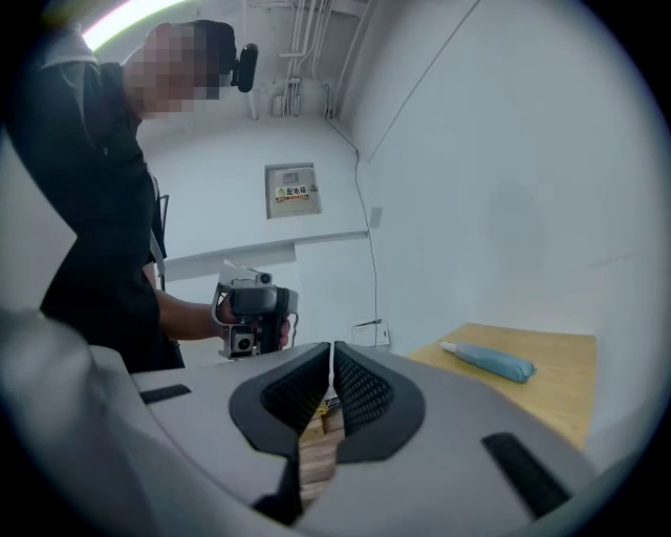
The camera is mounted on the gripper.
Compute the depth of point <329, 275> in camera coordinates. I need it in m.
1.29
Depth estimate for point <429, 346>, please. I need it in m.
0.59
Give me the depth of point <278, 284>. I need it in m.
1.25
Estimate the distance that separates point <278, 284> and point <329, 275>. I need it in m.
0.43
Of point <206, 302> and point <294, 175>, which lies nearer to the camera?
point <206, 302>
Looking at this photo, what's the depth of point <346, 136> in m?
1.45
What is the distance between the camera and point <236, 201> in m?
1.17
